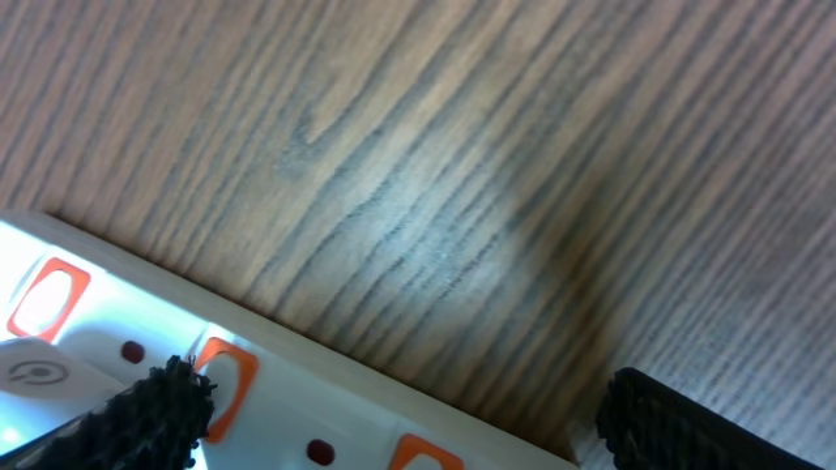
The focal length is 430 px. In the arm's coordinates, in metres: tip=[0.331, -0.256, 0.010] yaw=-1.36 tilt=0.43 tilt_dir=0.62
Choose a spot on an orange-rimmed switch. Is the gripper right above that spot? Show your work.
Orange-rimmed switch: at (45, 307)
Going straight down, the gripper lands at: (428, 357)
Error right in the picture ~ -0.101 m
Error up in the picture ~ 0.014 m
Picture right, in the arm's axes = (cos(yaw), sin(yaw)) = (cos(-1.36), sin(-1.36)) = (0.209, -0.978)
Picture up, in the arm's axes = (-sin(yaw), cos(yaw)) = (0.978, 0.209)
Move = error right * picture right + error up * picture up = -0.101 * (0.209, -0.978) + 0.014 * (0.978, 0.209) = (-0.007, 0.102) m
Goal = tip + move = (0.331, -0.256) + (-0.007, 0.102) = (0.324, -0.154) m
Distance to move = sqrt((-0.007)**2 + 0.102**2) = 0.102 m
Lined up (within 0.02 m)? 0.102 >= 0.02, so no
